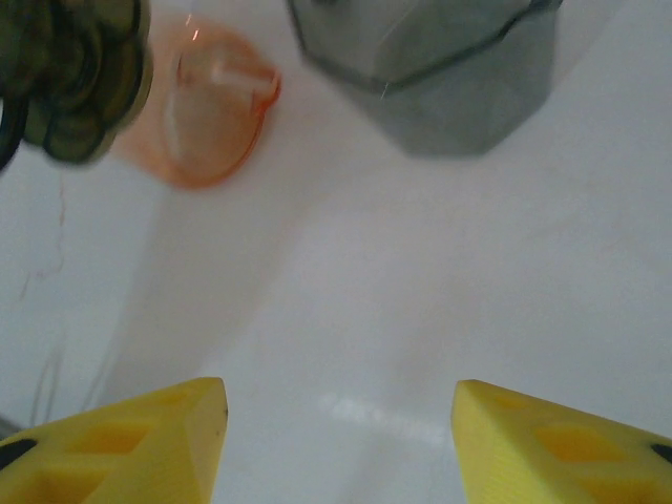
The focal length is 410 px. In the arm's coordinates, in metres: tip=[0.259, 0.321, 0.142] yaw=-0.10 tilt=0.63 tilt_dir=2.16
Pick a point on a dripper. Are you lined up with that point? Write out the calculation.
Dripper: pixel (68, 74)
Where the gripper would land, going straight down: (443, 321)
Offset right in the image ≈ -0.134 m
Offset up in the image ≈ 0.107 m
Image right, in the arm's axes = (cos(yaw), sin(yaw)) = (cos(-0.10), sin(-0.10)) = (0.995, -0.100)
Image up, in the arm's axes = (-sin(yaw), cos(yaw)) = (0.100, 0.995)
Move = offset right × image right + offset up × image up = -0.134 × (0.995, -0.100) + 0.107 × (0.100, 0.995) = (-0.123, 0.120) m
Target = tip + move = (0.259, 0.321) + (-0.123, 0.120) = (0.136, 0.441) m
Length of the move = √((-0.123)² + 0.120²) = 0.172 m
Lined up (within 0.02 m)? 0.172 ≥ 0.02, so no
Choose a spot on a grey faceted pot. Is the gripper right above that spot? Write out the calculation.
Grey faceted pot: pixel (441, 74)
Where the gripper would land, going straight down: (443, 321)
Offset right in the image ≈ -0.002 m
Offset up in the image ≈ 0.125 m
Image right, in the arm's axes = (cos(yaw), sin(yaw)) = (cos(-0.10), sin(-0.10)) = (0.995, -0.100)
Image up, in the arm's axes = (-sin(yaw), cos(yaw)) = (0.100, 0.995)
Move = offset right × image right + offset up × image up = -0.002 × (0.995, -0.100) + 0.125 × (0.100, 0.995) = (0.011, 0.125) m
Target = tip + move = (0.259, 0.321) + (0.011, 0.125) = (0.270, 0.446) m
Length of the move = √(0.011² + 0.125²) = 0.125 m
Lined up (within 0.02 m)? 0.125 ≥ 0.02, so no
